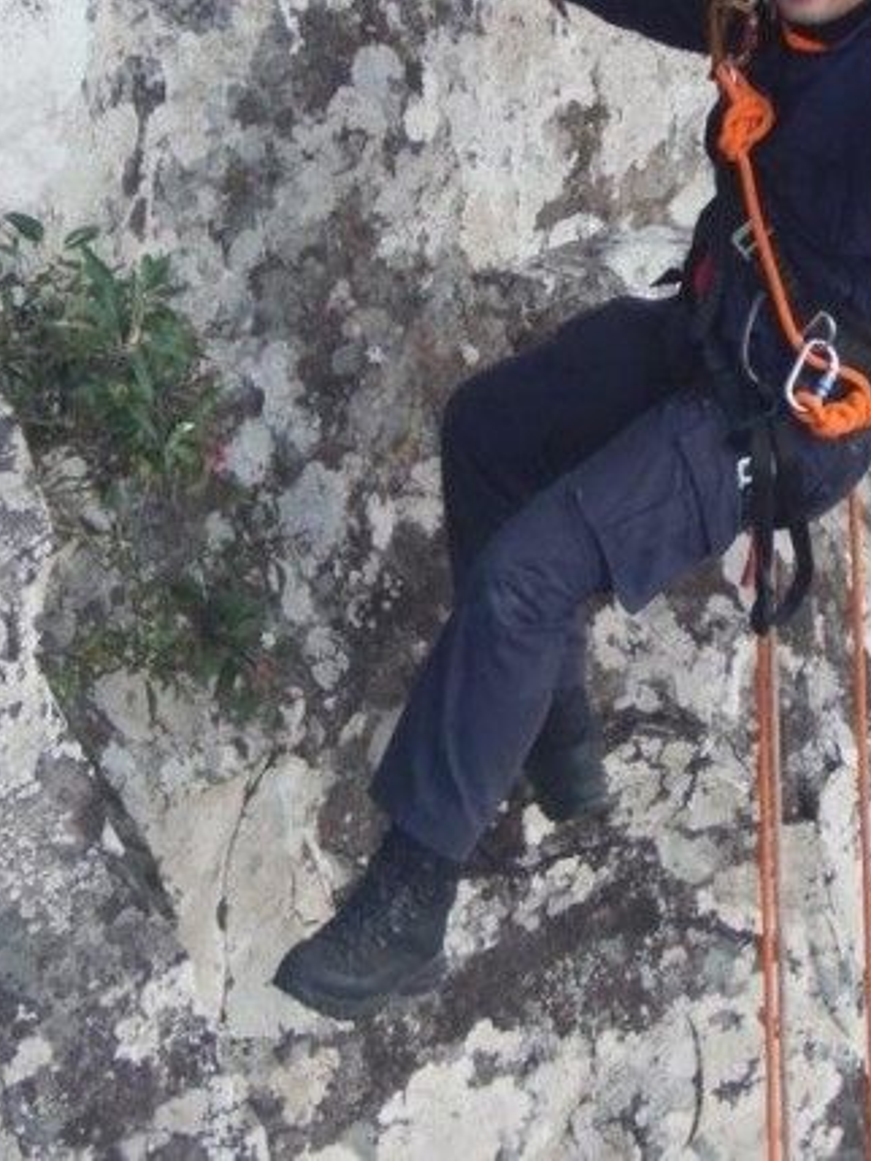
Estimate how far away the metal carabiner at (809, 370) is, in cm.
632.0
